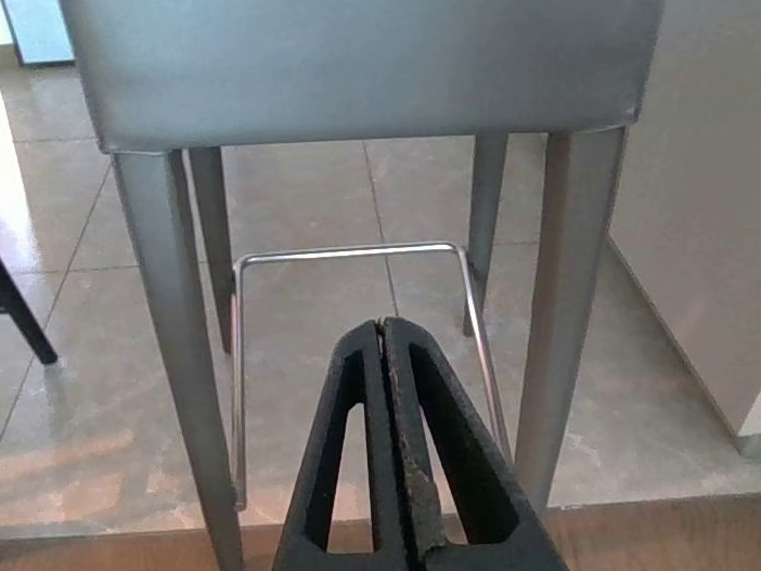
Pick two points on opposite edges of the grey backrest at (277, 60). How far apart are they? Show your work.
Physical size ≈ 37.5 cm
Edges: (77, 60), (648, 60)
Apparent size = 648 − 77 = 571 px
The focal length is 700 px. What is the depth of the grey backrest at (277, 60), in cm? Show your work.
Distance from the camera = focal length × physical size ÷ apparent size = 700 × 37.5 ÷ 571 = 46.0 cm
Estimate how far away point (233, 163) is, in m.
1.631
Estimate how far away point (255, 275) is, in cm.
129.2
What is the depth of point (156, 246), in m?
0.544
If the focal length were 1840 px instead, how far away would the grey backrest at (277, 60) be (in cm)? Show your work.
Distance from the camera = focal length × physical size ÷ apparent size = 1840 × 37.5 ÷ 571 = 120.8 cm
